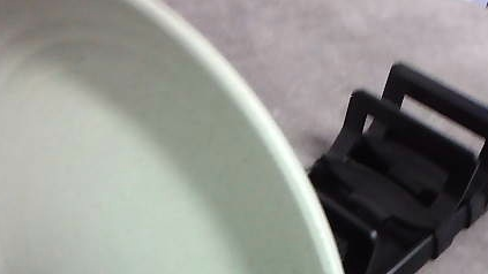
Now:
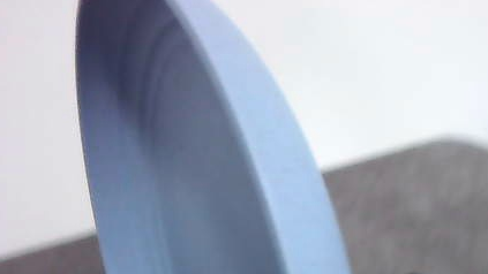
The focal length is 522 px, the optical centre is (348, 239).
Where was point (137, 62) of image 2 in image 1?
out of view
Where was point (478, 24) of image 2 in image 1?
out of view
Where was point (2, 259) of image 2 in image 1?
out of view
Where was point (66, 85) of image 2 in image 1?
out of view
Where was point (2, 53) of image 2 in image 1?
out of view
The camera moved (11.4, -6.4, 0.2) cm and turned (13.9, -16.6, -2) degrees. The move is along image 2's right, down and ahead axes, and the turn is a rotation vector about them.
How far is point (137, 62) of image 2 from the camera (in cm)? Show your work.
Same point in image 1: out of view, so can't triangulate
Estimated depth ≈ 16.9 cm
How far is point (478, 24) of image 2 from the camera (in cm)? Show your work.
Same point in image 1: out of view, so can't triangulate
Estimated depth ≈ 82.0 cm
